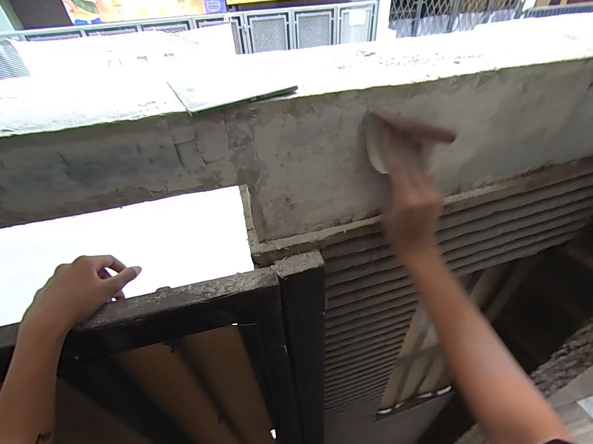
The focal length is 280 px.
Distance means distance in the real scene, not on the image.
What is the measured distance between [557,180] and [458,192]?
190mm

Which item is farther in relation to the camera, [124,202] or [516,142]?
[516,142]

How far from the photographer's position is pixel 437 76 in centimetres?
28.4

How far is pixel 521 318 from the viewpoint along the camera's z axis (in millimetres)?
733

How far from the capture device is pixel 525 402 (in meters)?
0.265

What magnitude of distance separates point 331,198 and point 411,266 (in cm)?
12.3

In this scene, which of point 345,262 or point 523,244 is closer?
point 345,262

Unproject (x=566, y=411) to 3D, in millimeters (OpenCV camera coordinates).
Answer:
(1668, 1176, 1727)

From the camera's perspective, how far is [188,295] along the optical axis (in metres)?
0.319

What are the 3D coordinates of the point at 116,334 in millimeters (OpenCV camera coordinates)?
(-198, 124, 308)

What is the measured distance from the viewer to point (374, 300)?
0.496 metres

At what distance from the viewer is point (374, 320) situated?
0.539 metres

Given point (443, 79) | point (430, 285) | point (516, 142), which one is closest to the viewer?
point (443, 79)

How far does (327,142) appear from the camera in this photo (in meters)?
0.290

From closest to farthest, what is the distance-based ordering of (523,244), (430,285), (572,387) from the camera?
(430,285)
(523,244)
(572,387)

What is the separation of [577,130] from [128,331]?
0.637m

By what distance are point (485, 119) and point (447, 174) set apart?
2.93 inches

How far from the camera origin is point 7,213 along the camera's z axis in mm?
242

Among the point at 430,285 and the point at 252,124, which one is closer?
the point at 252,124

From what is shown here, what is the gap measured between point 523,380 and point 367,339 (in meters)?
0.330

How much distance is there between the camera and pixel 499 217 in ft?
1.508

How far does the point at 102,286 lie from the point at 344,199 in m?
0.298

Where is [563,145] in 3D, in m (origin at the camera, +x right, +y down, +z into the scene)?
(0.392, -0.113, 0.410)
